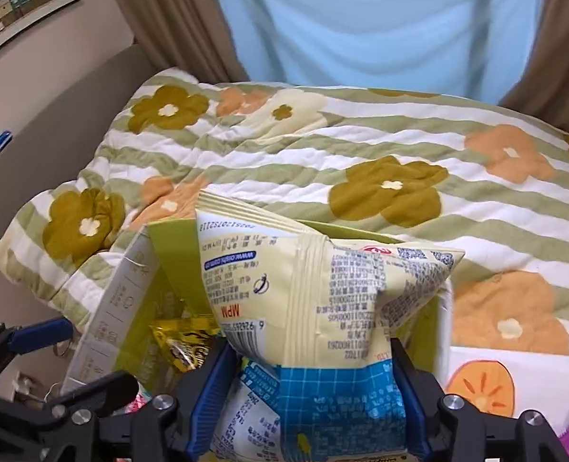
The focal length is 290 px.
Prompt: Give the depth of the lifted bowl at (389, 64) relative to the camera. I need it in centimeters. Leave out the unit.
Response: Not in this picture.

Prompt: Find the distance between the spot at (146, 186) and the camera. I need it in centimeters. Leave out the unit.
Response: 81.7

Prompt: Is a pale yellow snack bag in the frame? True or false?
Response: True.

